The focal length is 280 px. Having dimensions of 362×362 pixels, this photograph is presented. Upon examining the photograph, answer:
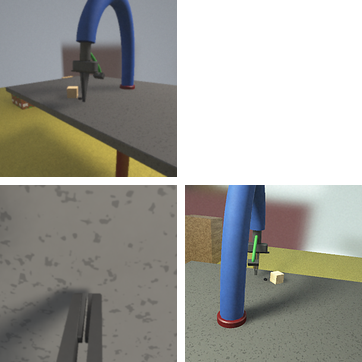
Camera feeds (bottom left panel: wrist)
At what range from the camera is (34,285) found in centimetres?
13.8

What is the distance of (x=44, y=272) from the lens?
13.1cm

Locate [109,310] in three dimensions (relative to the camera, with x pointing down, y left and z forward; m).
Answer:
(0.019, -0.011, 0.145)

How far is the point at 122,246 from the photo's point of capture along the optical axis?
0.385ft

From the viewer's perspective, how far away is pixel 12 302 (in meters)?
0.148

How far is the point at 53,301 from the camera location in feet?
0.473

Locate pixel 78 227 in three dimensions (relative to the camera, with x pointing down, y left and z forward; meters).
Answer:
(-0.019, 0.004, 0.113)

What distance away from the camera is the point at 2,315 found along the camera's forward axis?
15.5cm

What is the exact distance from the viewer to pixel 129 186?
10.0cm

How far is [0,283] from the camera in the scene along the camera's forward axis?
0.139 metres

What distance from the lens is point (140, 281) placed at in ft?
0.424
